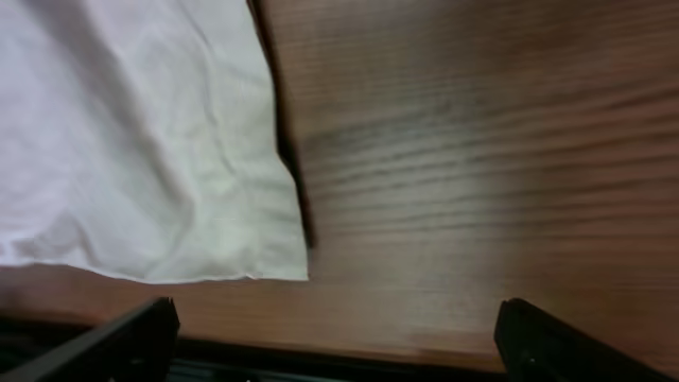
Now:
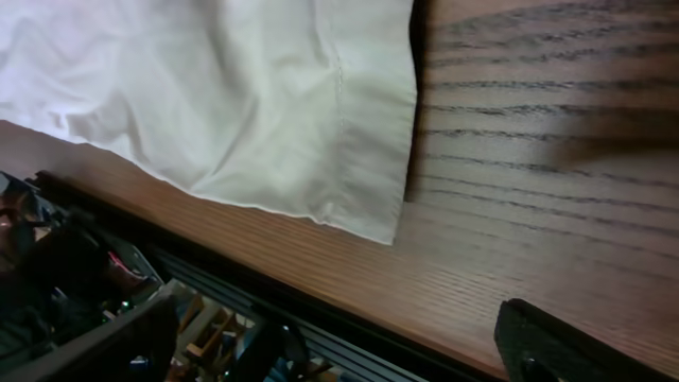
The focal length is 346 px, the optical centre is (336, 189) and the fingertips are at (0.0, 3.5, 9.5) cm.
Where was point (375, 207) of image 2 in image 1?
[290, 256]
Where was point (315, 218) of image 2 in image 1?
[251, 275]
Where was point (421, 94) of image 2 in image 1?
[299, 179]
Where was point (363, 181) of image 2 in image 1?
[278, 241]
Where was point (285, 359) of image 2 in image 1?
out of view
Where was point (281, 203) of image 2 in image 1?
[224, 270]
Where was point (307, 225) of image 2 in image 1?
[248, 285]
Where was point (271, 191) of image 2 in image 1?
[214, 264]
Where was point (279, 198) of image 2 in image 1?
[221, 267]
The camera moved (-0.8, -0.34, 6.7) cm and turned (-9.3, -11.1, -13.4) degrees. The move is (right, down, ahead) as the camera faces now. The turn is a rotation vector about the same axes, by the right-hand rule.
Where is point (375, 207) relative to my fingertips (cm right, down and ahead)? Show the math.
In image 1: (290, 256)
Lens distortion: small
With the camera's turn undone = (290, 256) rotated by (9.3, 11.1, 13.4) degrees = (350, 195)
Parallax in x = 350 − 375 = -25 px
Pixels from centre = 350 − 336 = 14 px
Depth = (focal length × move right − pixels from centre × move ahead) ÷ parallax = (346 × (-0.8) − 14 × 6.7) ÷ (-25) = (-276.8 − 93.8) ÷ (-25) = -370.6 ÷ (-25) = 14.8 cm
Right of the camera = (x − centre x) × depth ÷ focal length = (375 − 336) × 14.8 ÷ 346 = 1.7 cm
Down from the camera = (y − centre y) × depth ÷ focal length = (207 − 189) × 14.8 ÷ 346 = 0.8 cm
Offset = (right, down, depth) − fingertips = (1.7, 0.8, 14.8) − (0.0, 3.5, 9.5) = (1.7, -2.7, 5.3) cm
Would closing now pinch that exact spot? no
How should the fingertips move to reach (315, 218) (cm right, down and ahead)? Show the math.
In image 1: (251, 275)
Lens distortion: small, but the point shifts too little to triangulate reliably
Depth ≈ 17.3 cm
Right of the camera = (x − centre x) × depth ÷ focal length = (315 − 336) × 17.3 ÷ 346 = -1.1 cm
Down from the camera = (y − centre y) × depth ÷ focal length = (218 − 189) × 17.3 ÷ 346 = 1.5 cm
Offset = (right, down, depth) − fingertips = (-1.1, 1.5, 17.3) − (0.0, 3.5, 9.5) = (-1.1, -2.0, 7.8) cm
Would closing now pinch that exact spot? no
